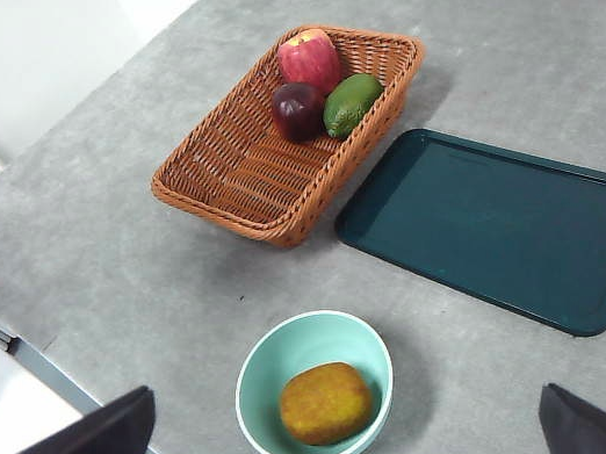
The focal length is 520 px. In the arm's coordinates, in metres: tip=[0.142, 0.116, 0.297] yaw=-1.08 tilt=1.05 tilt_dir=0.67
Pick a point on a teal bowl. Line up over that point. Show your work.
Teal bowl: pixel (258, 383)
Spot straight below the gripper: below the image
Offset right in the image ≈ -0.145 m
Offset up in the image ≈ 0.132 m
Image right, in the arm's axes = (cos(yaw), sin(yaw)) = (cos(-1.08), sin(-1.08)) = (0.471, -0.882)
Image up, in the arm's axes = (-sin(yaw), cos(yaw)) = (0.882, 0.471)
Move = offset right × image right + offset up × image up = -0.145 × (0.471, -0.882) + 0.132 × (0.882, 0.471) = (0.048, 0.190) m
Goal = tip + move = (0.142, 0.116) + (0.048, 0.190) = (0.190, 0.306) m
Length of the move = √(0.048² + 0.190²) = 0.196 m
Already lined up (within 0.02 m)? 0.196 ≥ 0.02, so no
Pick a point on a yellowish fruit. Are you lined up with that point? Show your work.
Yellowish fruit: pixel (327, 403)
Spot straight below the gripper: below the image
Offset right in the image ≈ -0.085 m
Offset up in the image ≈ 0.108 m
Image right, in the arm's axes = (cos(yaw), sin(yaw)) = (cos(-1.08), sin(-1.08)) = (0.471, -0.882)
Image up, in the arm's axes = (-sin(yaw), cos(yaw)) = (0.882, 0.471)
Move = offset right × image right + offset up × image up = -0.085 × (0.471, -0.882) + 0.108 × (0.882, 0.471) = (0.055, 0.126) m
Goal = tip + move = (0.142, 0.116) + (0.055, 0.126) = (0.197, 0.242) m
Length of the move = √(0.055² + 0.126²) = 0.137 m
Lined up (within 0.02 m)? 0.137 ≥ 0.02, so no
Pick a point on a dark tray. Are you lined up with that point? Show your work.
Dark tray: pixel (500, 225)
Spot straight below the gripper: below the image
Offset right in the image ≈ 0.064 m
Offset up in the image ≈ 0.277 m
Image right, in the arm's axes = (cos(yaw), sin(yaw)) = (cos(-1.08), sin(-1.08)) = (0.471, -0.882)
Image up, in the arm's axes = (-sin(yaw), cos(yaw)) = (0.882, 0.471)
Move = offset right × image right + offset up × image up = 0.064 × (0.471, -0.882) + 0.277 × (0.882, 0.471) = (0.274, 0.074) m
Goal = tip + move = (0.142, 0.116) + (0.274, 0.074) = (0.416, 0.190) m
Length of the move = √(0.274² + 0.074²) = 0.284 m
Lined up (within 0.02 m)? 0.284 ≥ 0.02, so no
